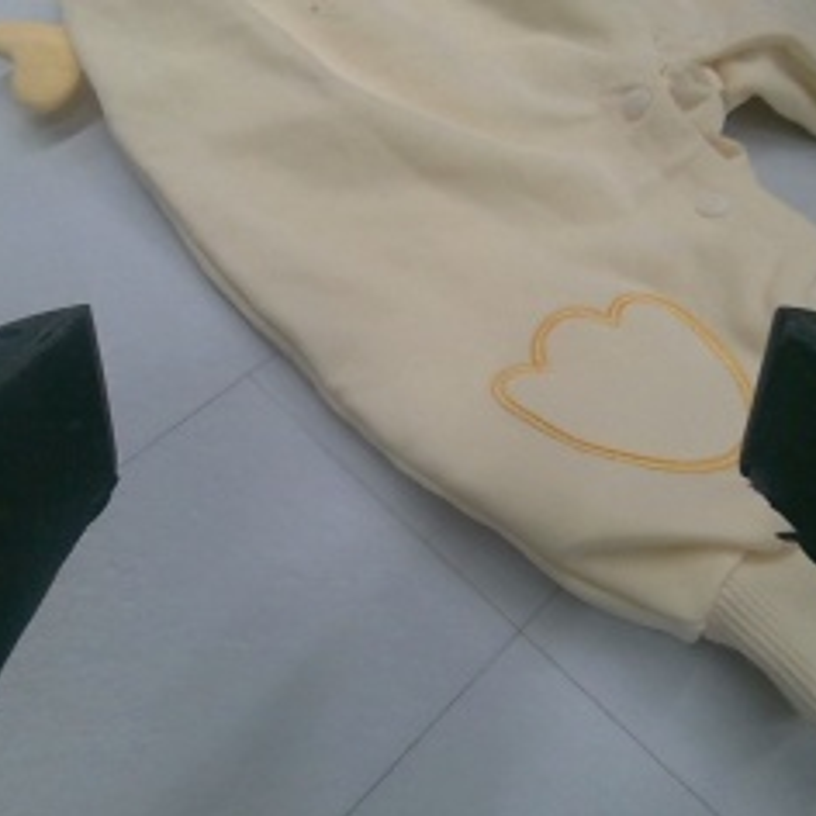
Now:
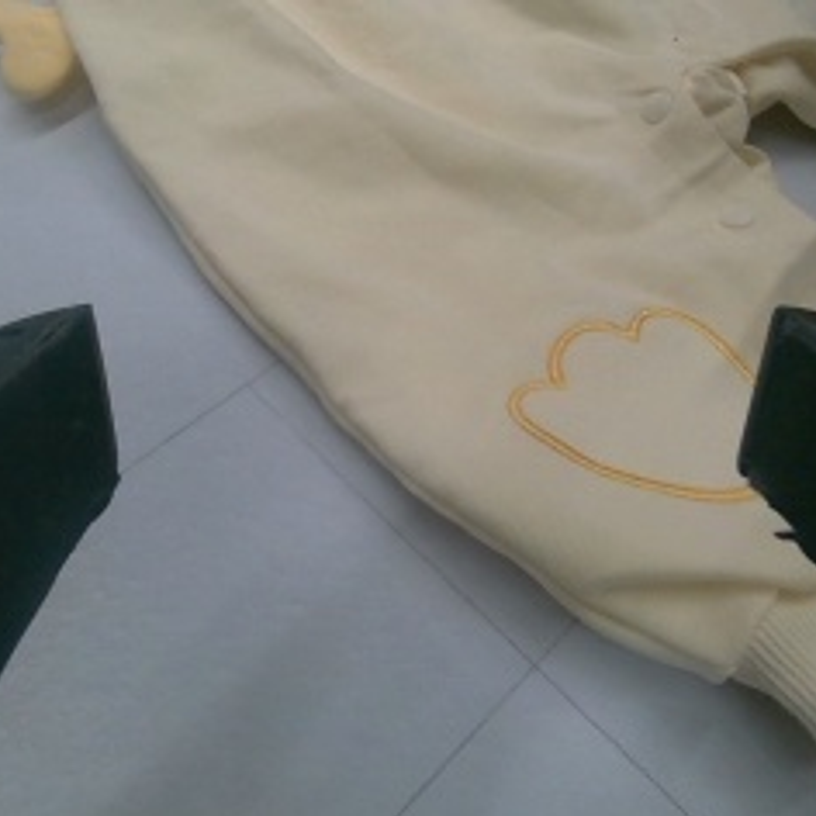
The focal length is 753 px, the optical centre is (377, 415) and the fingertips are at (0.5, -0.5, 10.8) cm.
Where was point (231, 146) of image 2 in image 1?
[229, 151]
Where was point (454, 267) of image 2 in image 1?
[442, 261]
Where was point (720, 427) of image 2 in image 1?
[693, 402]
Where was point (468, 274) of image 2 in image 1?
[455, 267]
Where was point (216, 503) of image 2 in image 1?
[218, 485]
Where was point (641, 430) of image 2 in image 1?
[618, 408]
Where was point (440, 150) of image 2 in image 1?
[428, 150]
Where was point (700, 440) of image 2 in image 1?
[673, 416]
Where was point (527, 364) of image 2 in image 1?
[511, 349]
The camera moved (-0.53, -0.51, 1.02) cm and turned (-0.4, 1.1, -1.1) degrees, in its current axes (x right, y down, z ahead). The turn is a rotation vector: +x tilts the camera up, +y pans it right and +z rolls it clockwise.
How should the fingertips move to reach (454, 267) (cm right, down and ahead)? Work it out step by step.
Match in image 1: (442, 261)
Lens distortion: small
Without the rotation = (442, 261) rotated by (0.4, -1.1, 1.1) degrees = (431, 257)
Disparity in x = 431 - 454 = -23 px
Pixels from centre = 431 - 377 = 54 px
Depth = (focal length · move right - pixels from centre · move ahead) / disparity = (753 · (-0.53) - 54 · 1.02) / (-23) = (-399.09 - 55.08) / (-23) = -454.17 / (-23) = 19.7 cm
Right of the camera = (x - centre x) · depth / focal length = (454 - 377) · 19.7 / 753 = 2.0 cm
Down from the camera = (y - centre y) · depth / focal length = (267 - 415) · 19.7 / 753 = -3.9 cm
From the fingertips = (right, down, depth) - fingertips = (2.0, -3.9, 19.7) - (0.5, -0.5, 10.8) = (1.5, -3.4, 8.9) cm
Between the fingers? no
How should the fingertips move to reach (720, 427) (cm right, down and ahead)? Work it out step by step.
Match in image 1: (693, 402)
Lens distortion: small
Without the rotation = (693, 402) rotated by (0.4, -1.1, 1.1) degrees = (676, 403)
Disparity in x = 676 - 720 = -44 px
Pixels from centre = 676 - 377 = 299 px
Depth = (focal length · move right - pixels from centre · move ahead) / disparity = (753 · (-0.53) - 299 · 1.02) / (-44) = (-399.09 - 304.98) / (-44) = -704.07 / (-44) = 16.0 cm
Right of the camera = (x - centre x) · depth / focal length = (720 - 377) · 16.0 / 753 = 7.3 cm
Down from the camera = (y - centre y) · depth / focal length = (427 - 415) · 16.0 / 753 = 0.3 cm
From the fingertips = (right, down, depth) - fingertips = (7.3, 0.3, 16.0) - (0.5, -0.5, 10.8) = (6.8, 0.8, 5.2) cm
Between the fingers? no
